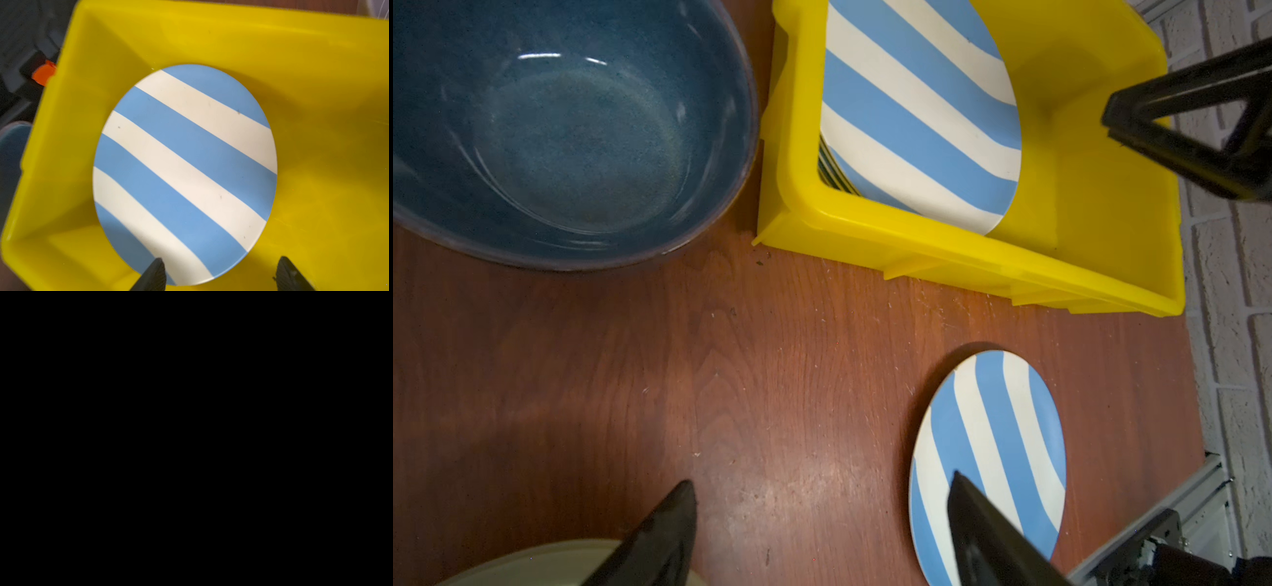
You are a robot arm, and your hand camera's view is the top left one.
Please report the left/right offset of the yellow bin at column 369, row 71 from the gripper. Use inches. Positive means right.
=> 3.6
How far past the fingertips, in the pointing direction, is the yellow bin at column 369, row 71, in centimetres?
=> 6.1
